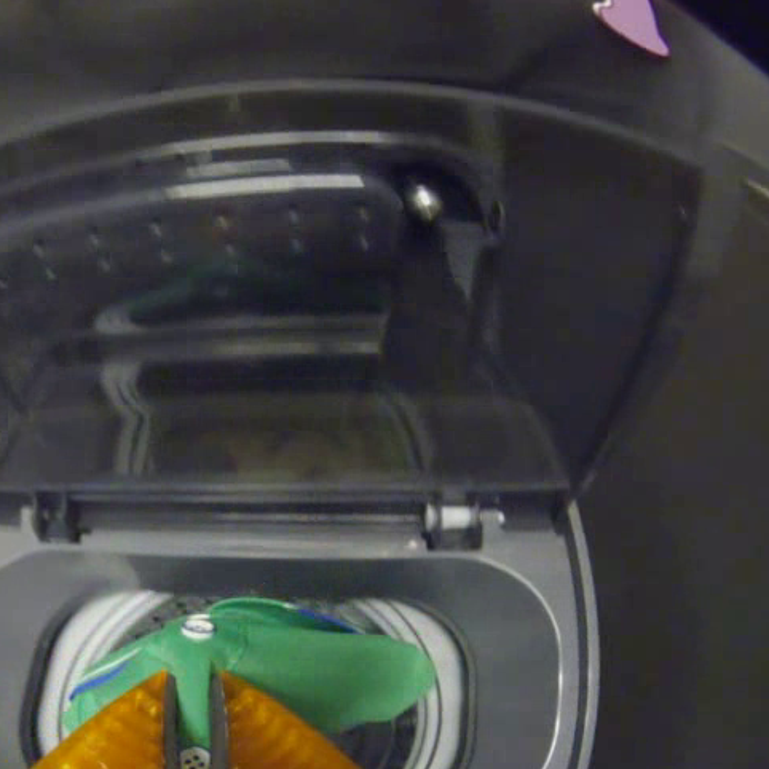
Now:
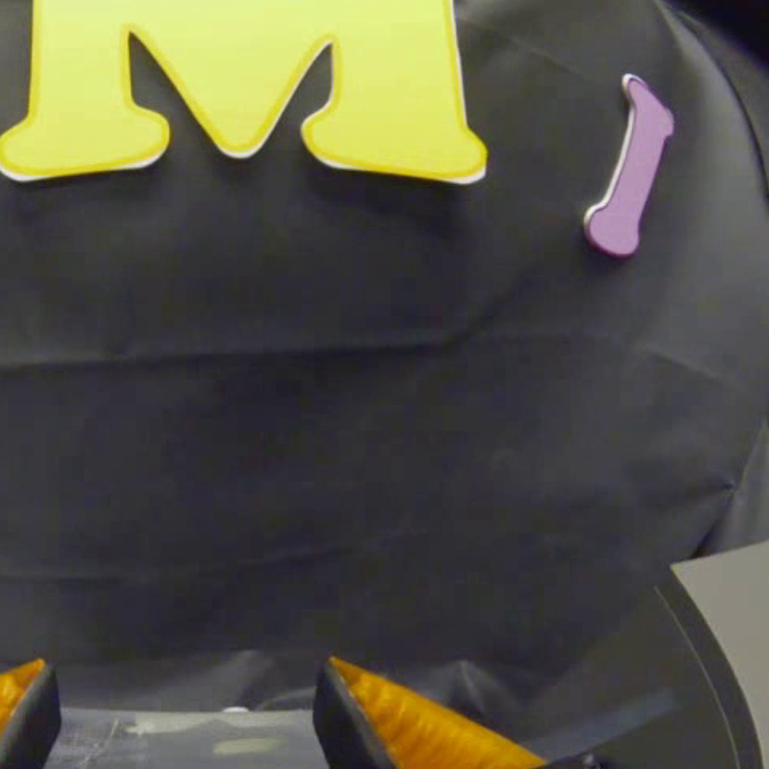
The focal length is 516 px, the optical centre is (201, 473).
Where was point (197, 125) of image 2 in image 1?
out of view
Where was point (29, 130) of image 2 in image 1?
out of view
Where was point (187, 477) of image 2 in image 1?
hidden
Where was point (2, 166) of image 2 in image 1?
out of view
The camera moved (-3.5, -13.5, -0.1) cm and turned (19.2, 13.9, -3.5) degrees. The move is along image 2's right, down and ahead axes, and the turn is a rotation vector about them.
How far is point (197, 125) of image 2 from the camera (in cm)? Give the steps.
Same point in image 1: out of view, so can't triangulate
Estimated depth ≈ 27.3 cm
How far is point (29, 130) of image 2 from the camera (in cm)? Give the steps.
Same point in image 1: out of view, so can't triangulate
Estimated depth ≈ 25.7 cm
